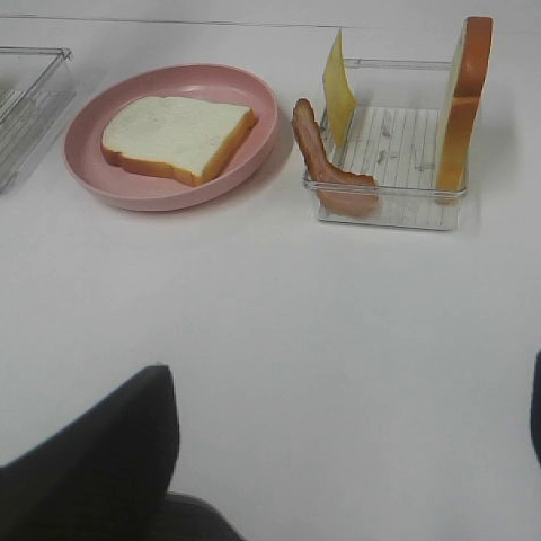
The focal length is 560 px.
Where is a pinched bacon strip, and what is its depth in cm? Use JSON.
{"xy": [358, 205], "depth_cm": 46.6}
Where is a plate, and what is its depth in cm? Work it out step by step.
Pixel: (121, 188)
Edges: (65, 137), (275, 137)
Span in pixels = 275 - 65 = 210 px
Physical span ≈ 20.3 cm
Depth = focal length * physical span / span in pixels = 560 * 20.3 / 210 = 54.1 cm
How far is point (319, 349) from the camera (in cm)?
40.7
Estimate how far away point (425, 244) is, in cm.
46.8
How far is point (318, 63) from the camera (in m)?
0.655
